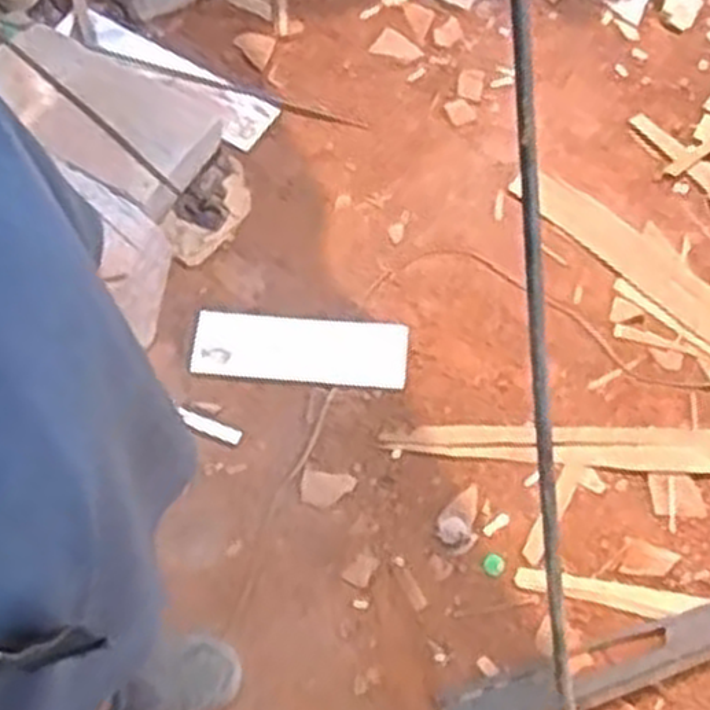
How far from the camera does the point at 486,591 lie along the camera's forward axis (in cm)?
136.7

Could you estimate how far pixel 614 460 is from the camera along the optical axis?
1.468m

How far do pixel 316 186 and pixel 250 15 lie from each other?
1.176 feet

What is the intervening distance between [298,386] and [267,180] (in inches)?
13.80

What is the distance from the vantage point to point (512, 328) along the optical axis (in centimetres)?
151.0

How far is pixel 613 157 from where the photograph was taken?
169.5 centimetres

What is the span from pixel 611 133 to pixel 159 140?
27.46 inches

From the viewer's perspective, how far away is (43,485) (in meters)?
0.372

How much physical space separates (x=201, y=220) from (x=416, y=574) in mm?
610

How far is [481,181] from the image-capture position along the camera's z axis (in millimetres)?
1628

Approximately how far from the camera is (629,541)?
142.2 centimetres

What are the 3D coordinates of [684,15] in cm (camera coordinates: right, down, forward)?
(56.2, -57.8, 186.3)

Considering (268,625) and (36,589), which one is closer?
(36,589)

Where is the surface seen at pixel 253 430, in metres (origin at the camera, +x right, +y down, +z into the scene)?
(-0.134, 0.100, 1.455)

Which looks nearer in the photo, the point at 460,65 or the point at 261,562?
the point at 261,562

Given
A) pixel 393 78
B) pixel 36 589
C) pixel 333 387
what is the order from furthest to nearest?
1. pixel 393 78
2. pixel 333 387
3. pixel 36 589

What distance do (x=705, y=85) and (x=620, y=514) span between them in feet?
2.541

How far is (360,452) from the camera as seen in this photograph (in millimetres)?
1453

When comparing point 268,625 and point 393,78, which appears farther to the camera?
point 393,78

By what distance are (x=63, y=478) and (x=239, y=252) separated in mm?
1218

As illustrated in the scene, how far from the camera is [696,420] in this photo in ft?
4.896

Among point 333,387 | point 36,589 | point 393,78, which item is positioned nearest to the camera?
point 36,589

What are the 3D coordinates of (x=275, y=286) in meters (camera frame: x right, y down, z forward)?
(-0.113, -0.098, 1.569)
